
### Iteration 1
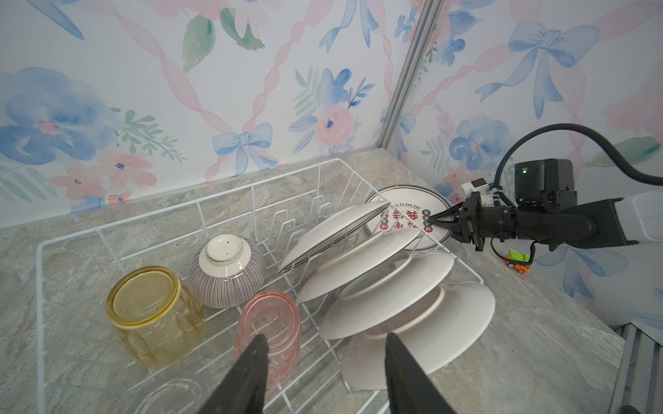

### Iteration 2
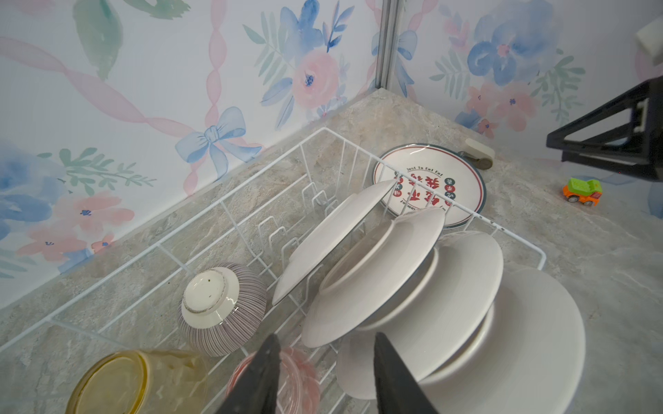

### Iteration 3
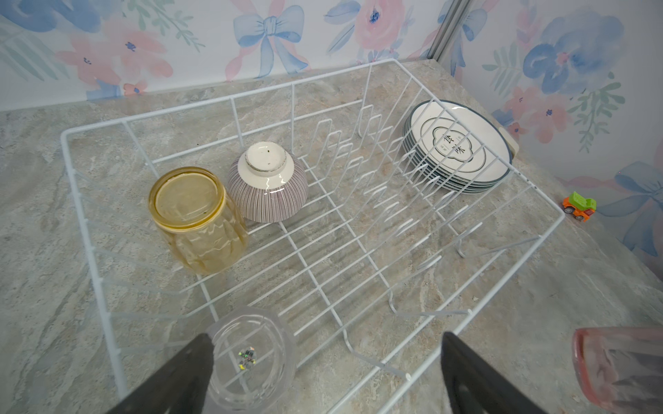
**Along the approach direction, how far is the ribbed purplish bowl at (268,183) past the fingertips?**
The ribbed purplish bowl at (268,183): 20.5 cm.

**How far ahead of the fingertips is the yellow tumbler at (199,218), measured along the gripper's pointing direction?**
11.9 cm or so.

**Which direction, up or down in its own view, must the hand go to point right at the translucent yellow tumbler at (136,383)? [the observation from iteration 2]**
Direction: down.

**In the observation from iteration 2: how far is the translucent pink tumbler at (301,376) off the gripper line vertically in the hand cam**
11.7 cm down in the tool frame.

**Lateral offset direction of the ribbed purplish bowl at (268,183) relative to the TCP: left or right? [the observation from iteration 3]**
The answer is left.

